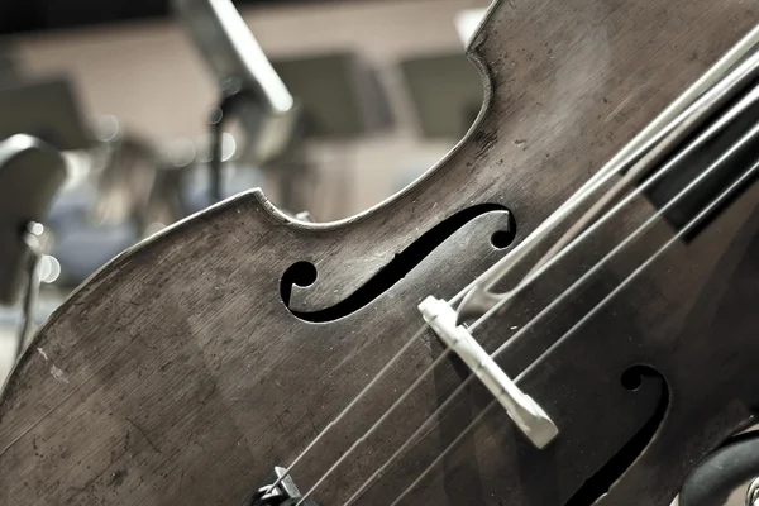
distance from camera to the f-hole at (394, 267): 38.6 in
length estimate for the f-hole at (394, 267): 7.9 in
